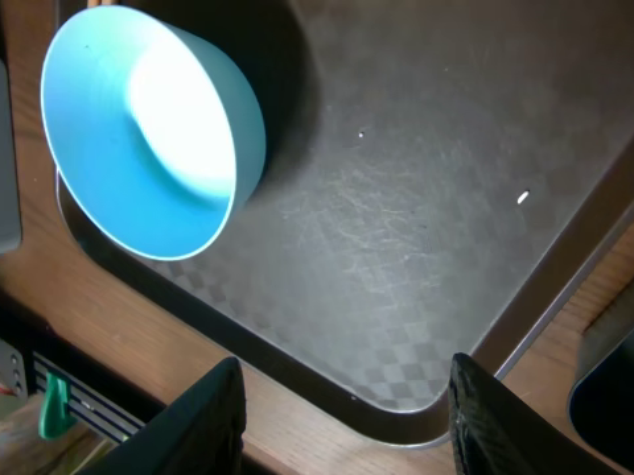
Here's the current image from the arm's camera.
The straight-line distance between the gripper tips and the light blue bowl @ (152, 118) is twenty-two centimetres.
